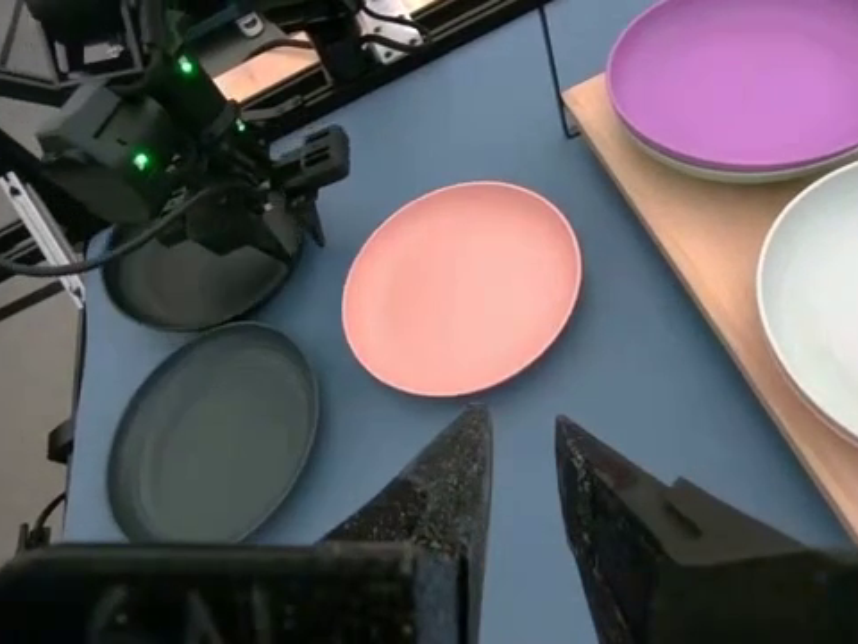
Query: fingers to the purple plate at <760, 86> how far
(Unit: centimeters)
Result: Approximately 42 cm.
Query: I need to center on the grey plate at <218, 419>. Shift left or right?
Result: Left.
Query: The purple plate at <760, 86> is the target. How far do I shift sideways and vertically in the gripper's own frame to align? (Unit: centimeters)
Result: Right 21 cm; up 7 cm.
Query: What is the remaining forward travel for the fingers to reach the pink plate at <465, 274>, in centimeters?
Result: Approximately 36 cm.
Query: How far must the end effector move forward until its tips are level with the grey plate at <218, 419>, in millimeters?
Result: Approximately 325 mm.
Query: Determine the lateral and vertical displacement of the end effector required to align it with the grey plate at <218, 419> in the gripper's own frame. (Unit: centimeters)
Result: Left 21 cm; down 19 cm.
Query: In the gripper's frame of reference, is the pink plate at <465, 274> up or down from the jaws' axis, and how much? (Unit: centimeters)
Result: Down 7 cm.
